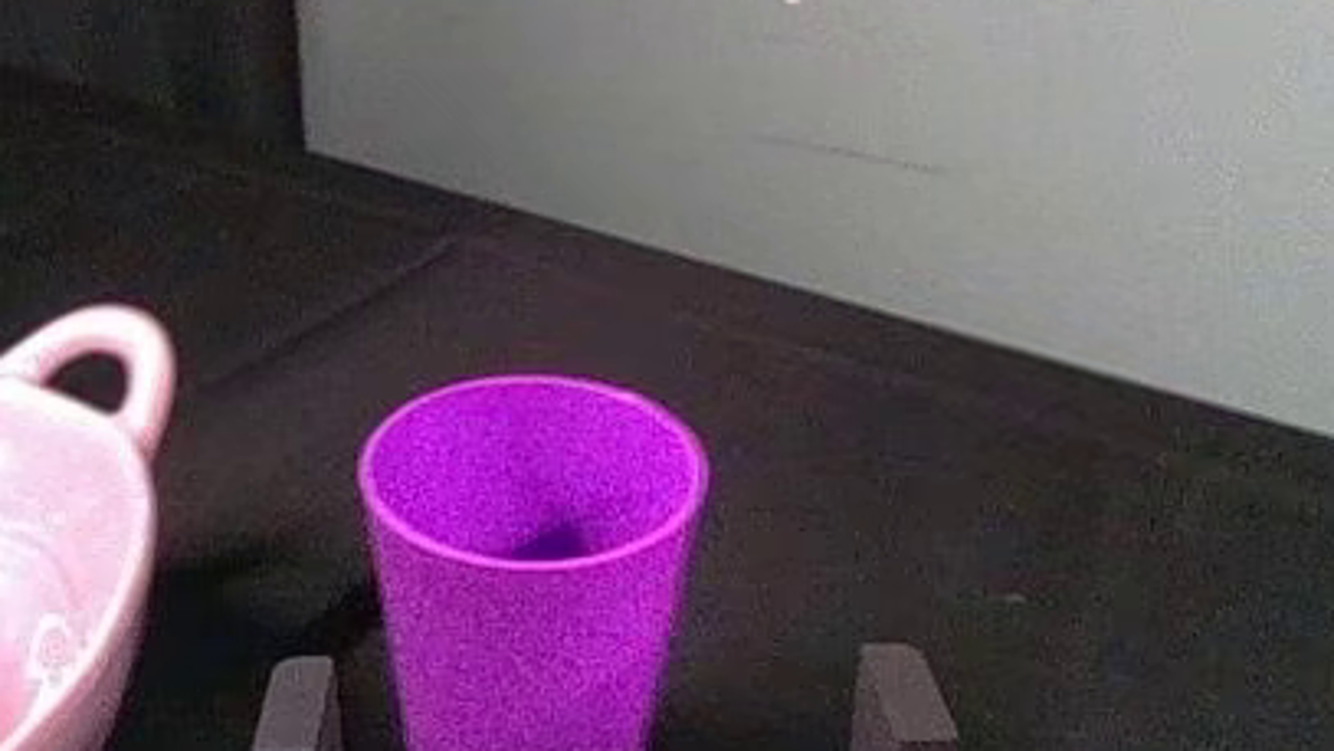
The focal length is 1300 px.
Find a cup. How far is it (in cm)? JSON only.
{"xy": [529, 496], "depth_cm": 28.0}
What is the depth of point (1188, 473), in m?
0.389
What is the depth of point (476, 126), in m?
0.954
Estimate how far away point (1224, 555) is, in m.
0.353
